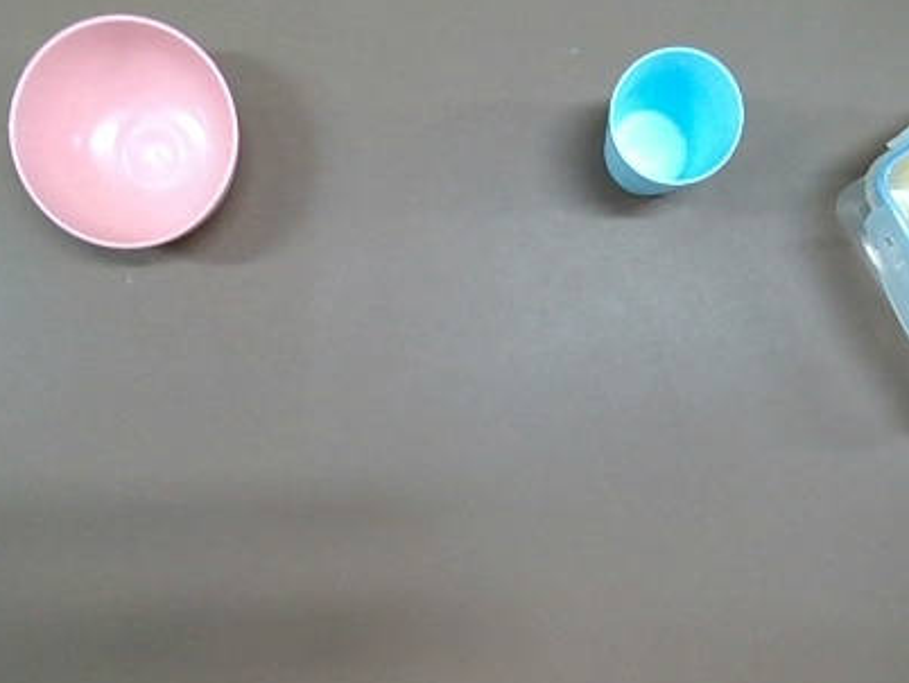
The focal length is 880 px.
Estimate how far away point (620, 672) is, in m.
0.602
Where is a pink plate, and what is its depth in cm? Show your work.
Pixel: (123, 114)
Edge pixels: (124, 16), (124, 247)
Apparent size = 247 − 16 = 231 px
Physical size ≈ 13.2 cm
Distance from the camera = focal length × physical size / apparent size = 880 × 13.2 / 231 = 50.3 cm
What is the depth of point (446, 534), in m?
0.590
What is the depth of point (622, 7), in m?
0.558
